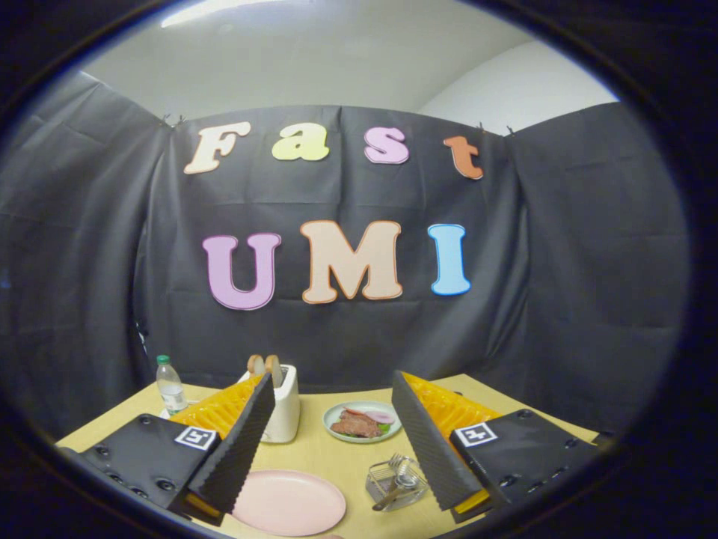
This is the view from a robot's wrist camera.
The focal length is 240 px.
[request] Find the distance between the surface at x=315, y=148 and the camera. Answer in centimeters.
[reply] 85.8
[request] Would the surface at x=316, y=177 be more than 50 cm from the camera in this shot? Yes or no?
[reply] yes
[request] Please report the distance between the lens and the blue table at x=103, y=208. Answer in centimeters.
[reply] no blue table in view
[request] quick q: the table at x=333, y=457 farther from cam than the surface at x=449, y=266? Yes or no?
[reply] no
